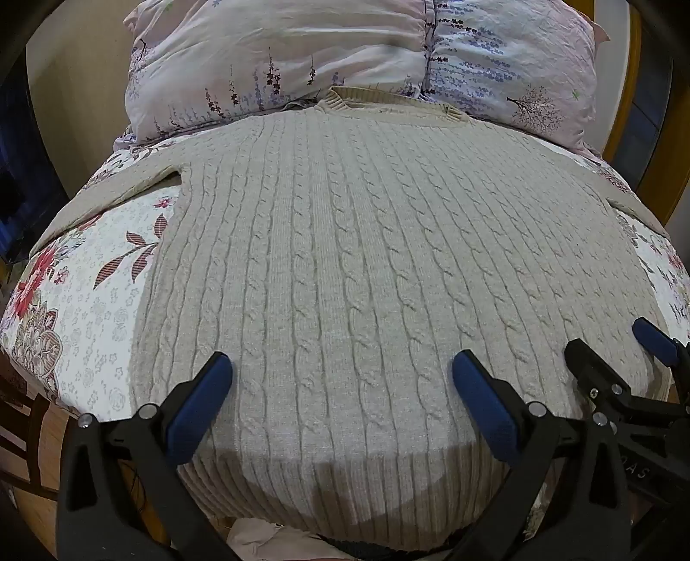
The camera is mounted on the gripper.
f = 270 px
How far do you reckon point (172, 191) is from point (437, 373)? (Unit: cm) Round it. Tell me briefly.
The segment joining point (172, 191) and point (437, 373) has a length of 27 centimeters.

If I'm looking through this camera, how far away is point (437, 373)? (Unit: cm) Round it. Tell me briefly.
Point (437, 373) appears at a camera distance of 11 centimeters.

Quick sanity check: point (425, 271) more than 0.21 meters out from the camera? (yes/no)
No.

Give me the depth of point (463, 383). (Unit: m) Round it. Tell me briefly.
In camera coordinates, point (463, 383) has a depth of 0.10 meters.

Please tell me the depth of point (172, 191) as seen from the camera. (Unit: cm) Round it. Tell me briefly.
The distance from the camera to point (172, 191) is 22 centimeters.

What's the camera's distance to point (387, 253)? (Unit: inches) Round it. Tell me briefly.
In this image, the depth of point (387, 253) is roughly 6 inches.

